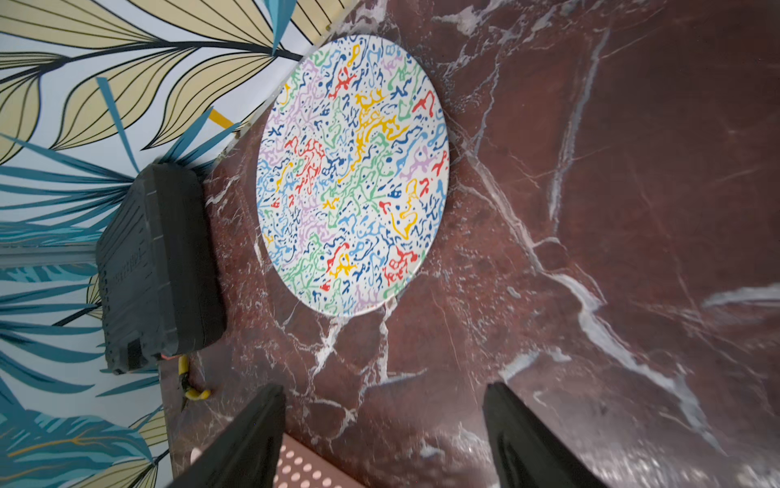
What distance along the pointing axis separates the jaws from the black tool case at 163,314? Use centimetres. 23.4 centimetres
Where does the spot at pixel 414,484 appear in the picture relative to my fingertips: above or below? below
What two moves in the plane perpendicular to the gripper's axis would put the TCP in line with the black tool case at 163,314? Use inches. left 12.2 inches, down 6.7 inches
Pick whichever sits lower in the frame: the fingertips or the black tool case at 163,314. the fingertips
